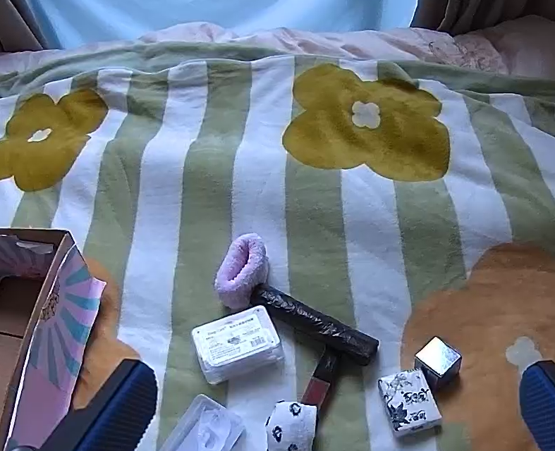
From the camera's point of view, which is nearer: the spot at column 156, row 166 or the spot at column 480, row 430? The spot at column 480, row 430
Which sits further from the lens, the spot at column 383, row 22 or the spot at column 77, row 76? The spot at column 383, row 22
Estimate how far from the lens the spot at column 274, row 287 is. About 47.9 cm
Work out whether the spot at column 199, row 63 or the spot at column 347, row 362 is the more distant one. The spot at column 199, row 63
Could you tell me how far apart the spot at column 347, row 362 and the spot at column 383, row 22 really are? About 87.5 cm
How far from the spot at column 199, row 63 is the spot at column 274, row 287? About 41.5 cm
